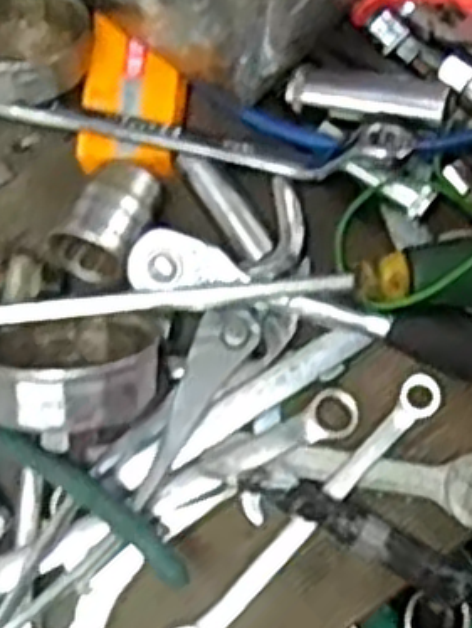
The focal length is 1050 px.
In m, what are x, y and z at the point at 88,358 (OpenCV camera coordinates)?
(-0.063, 0.018, 0.463)

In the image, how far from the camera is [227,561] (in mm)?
455

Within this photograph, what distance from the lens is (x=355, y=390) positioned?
0.463 m

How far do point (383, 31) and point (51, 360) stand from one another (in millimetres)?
217

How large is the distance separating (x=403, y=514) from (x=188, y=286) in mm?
132

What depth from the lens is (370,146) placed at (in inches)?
17.66

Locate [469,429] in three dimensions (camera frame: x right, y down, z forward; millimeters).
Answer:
(102, 50, 459)

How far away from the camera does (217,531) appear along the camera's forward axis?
460 mm

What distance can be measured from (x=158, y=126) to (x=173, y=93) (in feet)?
0.071

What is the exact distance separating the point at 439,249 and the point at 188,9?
0.153 meters

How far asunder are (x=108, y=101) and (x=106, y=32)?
1.49 inches

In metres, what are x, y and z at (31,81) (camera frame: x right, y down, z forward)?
(-0.092, -0.105, 0.470)

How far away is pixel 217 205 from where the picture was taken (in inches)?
18.85

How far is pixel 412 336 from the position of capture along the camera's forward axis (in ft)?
1.481

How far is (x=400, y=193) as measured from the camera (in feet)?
1.563

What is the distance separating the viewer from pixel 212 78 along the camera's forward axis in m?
0.469

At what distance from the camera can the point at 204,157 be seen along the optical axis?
1.561ft

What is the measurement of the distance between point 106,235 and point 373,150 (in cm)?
12.0
